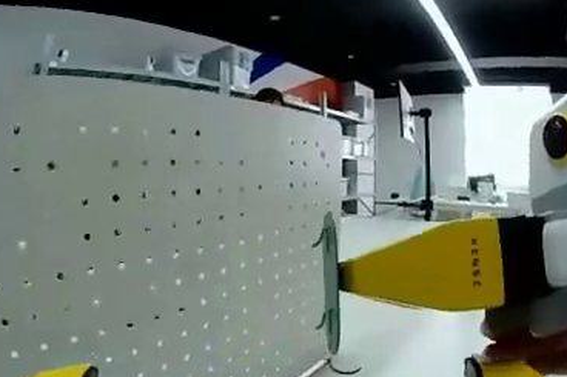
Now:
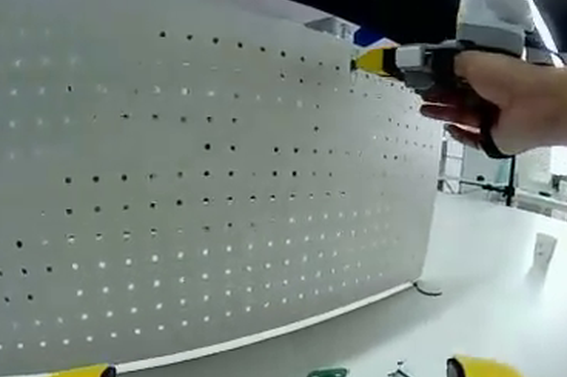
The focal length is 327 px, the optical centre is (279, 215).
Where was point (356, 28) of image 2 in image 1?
[256, 55]
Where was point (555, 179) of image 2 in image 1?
[472, 181]
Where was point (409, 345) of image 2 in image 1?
out of view
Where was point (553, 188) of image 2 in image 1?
[472, 191]
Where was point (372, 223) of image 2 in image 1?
[254, 323]
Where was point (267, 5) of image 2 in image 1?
[163, 38]
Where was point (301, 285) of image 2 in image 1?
out of view
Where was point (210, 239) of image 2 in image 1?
out of view
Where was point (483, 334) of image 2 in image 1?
out of view
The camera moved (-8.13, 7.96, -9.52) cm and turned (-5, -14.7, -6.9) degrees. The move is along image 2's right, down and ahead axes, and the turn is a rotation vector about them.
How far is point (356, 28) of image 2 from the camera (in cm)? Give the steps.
Match in image 1: (256, 55)
Lens distortion: too large to triangulate
Depth by eye ≈ 353.0 cm
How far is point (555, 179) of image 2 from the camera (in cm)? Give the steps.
Match in image 1: (472, 181)
Lens distortion: too large to triangulate
Depth by eye ≈ 275.8 cm
